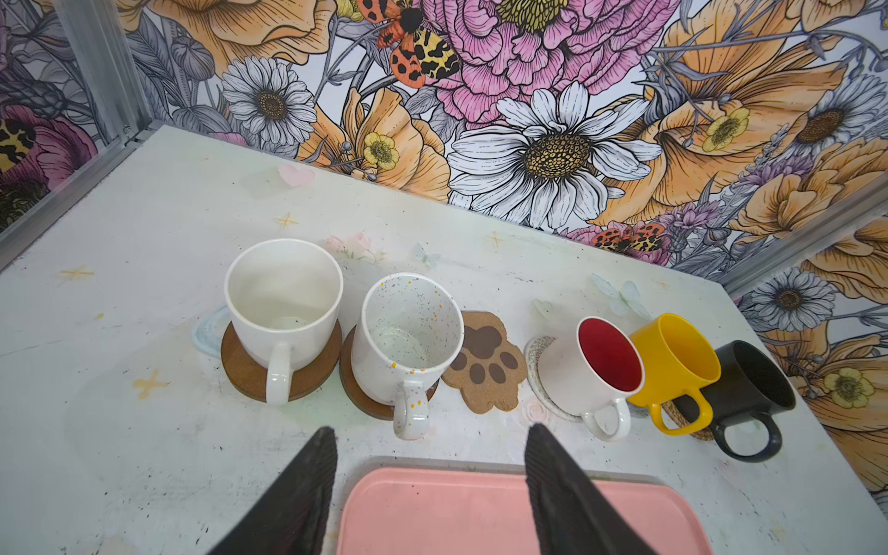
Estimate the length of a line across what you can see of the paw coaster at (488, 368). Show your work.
Real span ~ 12.1 cm
Edges: (472, 411), (502, 322)
Span in pixels = sqrt((502 - 472)**2 + (411 - 322)**2) = 94 px
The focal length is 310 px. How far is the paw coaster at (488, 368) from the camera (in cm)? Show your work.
Depth = focal length * real span / span in pixels = 310 * 12.1 / 94 = 39.9 cm
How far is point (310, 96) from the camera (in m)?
0.454
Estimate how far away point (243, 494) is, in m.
0.243
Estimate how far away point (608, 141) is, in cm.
49.8
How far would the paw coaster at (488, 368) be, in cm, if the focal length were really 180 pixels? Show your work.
Depth = focal length * real span / span in pixels = 180 * 12.1 / 94 = 23.2 cm
